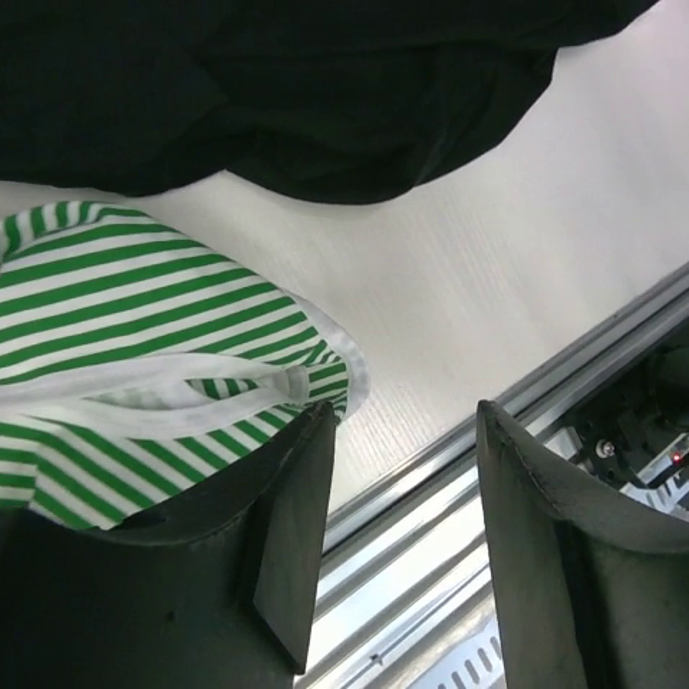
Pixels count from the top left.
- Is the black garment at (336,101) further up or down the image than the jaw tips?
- Up.
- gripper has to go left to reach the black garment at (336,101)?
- Yes.
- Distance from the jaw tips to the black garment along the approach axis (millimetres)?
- 225 millimeters.
